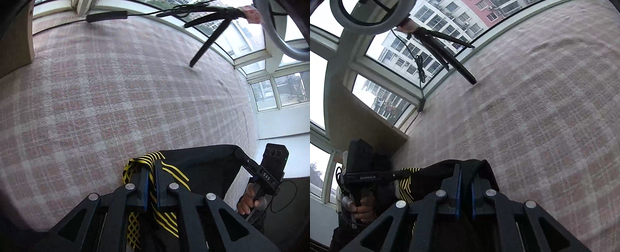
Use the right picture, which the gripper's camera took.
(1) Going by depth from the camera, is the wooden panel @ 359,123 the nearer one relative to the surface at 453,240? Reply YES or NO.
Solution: NO
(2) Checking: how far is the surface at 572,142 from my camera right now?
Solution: Approx. 10.9 cm
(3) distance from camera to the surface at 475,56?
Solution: Approx. 35.8 cm
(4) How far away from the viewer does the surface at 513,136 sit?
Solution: Approx. 17.2 cm
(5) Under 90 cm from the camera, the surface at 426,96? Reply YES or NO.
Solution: YES
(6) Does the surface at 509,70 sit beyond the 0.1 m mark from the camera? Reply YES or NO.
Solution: YES
